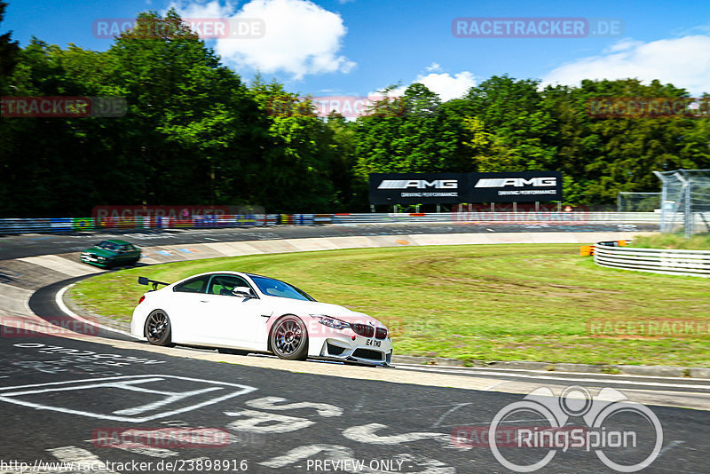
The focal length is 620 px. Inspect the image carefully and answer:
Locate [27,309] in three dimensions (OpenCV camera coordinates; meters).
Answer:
(-9.05, 2.00, 17.06)

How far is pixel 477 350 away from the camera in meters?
11.5

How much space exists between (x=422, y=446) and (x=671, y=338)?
9.83m

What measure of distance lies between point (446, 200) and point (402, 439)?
62.7 meters

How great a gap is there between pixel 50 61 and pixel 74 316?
52897 mm

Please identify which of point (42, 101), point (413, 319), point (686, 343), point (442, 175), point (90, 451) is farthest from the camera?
point (442, 175)

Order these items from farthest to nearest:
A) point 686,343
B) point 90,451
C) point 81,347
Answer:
point 686,343 → point 81,347 → point 90,451

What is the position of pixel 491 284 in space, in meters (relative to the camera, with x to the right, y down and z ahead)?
(5.04, 1.75, 22.86)

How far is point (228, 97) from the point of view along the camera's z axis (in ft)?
219

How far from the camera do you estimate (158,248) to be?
3647 centimetres

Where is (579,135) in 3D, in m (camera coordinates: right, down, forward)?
(28.53, -12.94, 78.75)

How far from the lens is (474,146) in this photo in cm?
7900

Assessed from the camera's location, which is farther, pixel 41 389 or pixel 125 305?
pixel 125 305

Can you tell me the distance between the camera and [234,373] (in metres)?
7.42

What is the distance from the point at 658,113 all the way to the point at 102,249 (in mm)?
69516

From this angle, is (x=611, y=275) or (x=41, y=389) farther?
(x=611, y=275)

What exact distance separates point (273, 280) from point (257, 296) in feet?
3.31

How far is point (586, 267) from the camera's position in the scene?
1147 inches

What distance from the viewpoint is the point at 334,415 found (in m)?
5.50

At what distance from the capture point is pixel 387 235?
1943 inches

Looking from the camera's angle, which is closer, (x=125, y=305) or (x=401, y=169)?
(x=125, y=305)

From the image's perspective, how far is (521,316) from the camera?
15578 mm

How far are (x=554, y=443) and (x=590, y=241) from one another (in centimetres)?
4794
